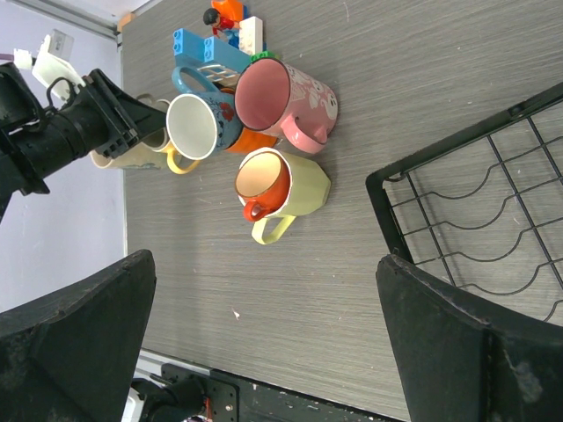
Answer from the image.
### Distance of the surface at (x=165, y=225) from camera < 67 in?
yes

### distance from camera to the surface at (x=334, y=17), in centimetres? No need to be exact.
around 52 cm

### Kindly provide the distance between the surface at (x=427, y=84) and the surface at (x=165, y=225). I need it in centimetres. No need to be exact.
around 52 cm

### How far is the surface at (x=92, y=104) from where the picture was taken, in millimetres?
around 453 mm

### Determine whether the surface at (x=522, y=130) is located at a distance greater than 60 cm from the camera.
no

